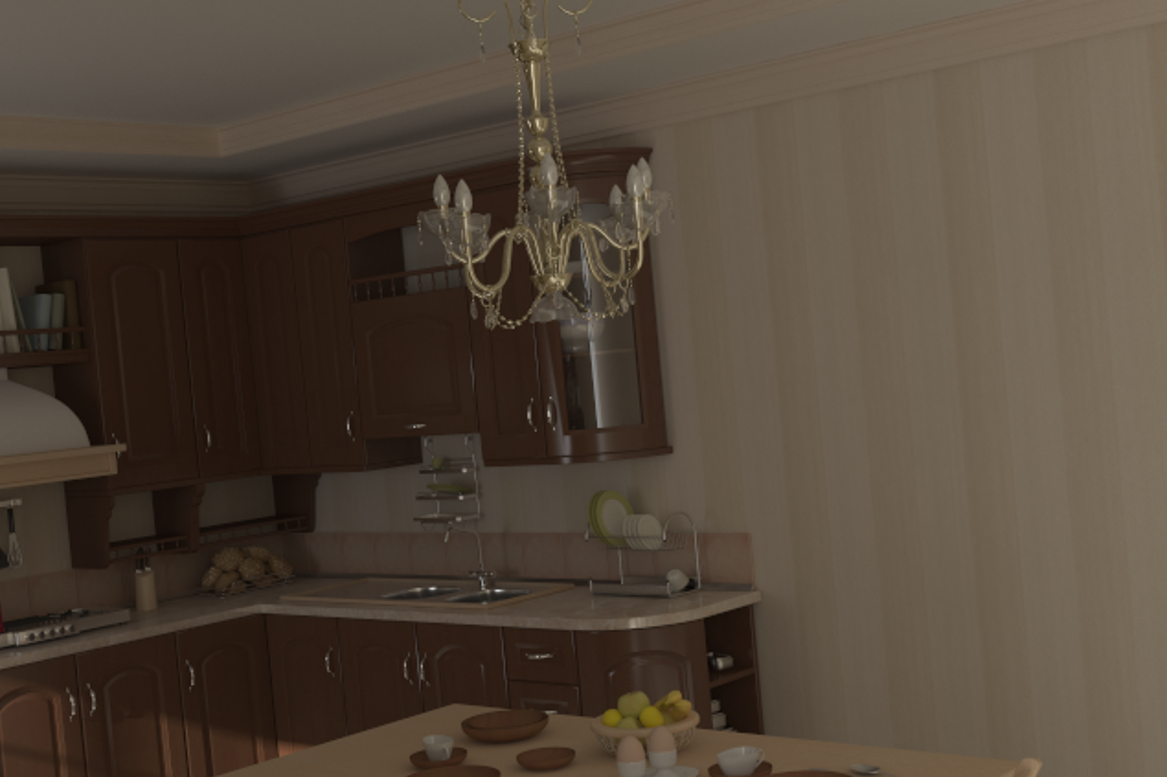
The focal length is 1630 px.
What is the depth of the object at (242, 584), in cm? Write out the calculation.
Edges: (203, 581), (290, 581)
Actual span ≈ 34.6 cm
Span in the image = 290 - 203 = 87 px
Depth = focal length · actual span / span in the image = 1630 · 34.6 / 87 = 648.3 cm
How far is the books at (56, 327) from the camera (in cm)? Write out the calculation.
Edges: (55, 280), (64, 350)
Actual span ≈ 25.9 cm
Span in the image = √((64 - 55)² + (350 - 280)²) = 71 px
Depth = focal length · actual span / span in the image = 1630 · 25.9 / 71 = 594.6 cm
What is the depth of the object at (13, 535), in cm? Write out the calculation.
Edges: (11, 508), (17, 567)
Actual span ≈ 21.8 cm
Span in the image = √((17 - 11)² + (567 - 508)²) = 59 px
Depth = focal length · actual span / span in the image = 1630 · 21.8 / 59 = 602.3 cm
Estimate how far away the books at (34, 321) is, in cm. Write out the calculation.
Edges: (34, 292), (34, 351)
Actual span ≈ 21.5 cm
Span in the image = 351 - 292 = 59 px
Depth = focal length · actual span / span in the image = 1630 · 21.5 / 59 = 594.0 cm
